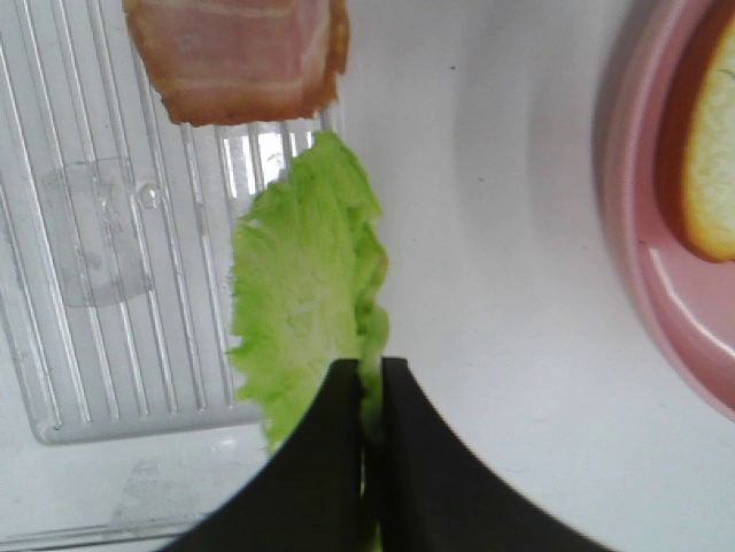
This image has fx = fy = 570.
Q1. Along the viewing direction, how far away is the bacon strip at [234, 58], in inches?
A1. around 7.0 inches

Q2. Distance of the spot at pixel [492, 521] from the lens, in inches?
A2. around 2.5 inches

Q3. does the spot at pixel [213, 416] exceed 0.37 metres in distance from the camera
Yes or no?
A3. no

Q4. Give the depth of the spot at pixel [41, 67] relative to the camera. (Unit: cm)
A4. around 18.4 centimetres

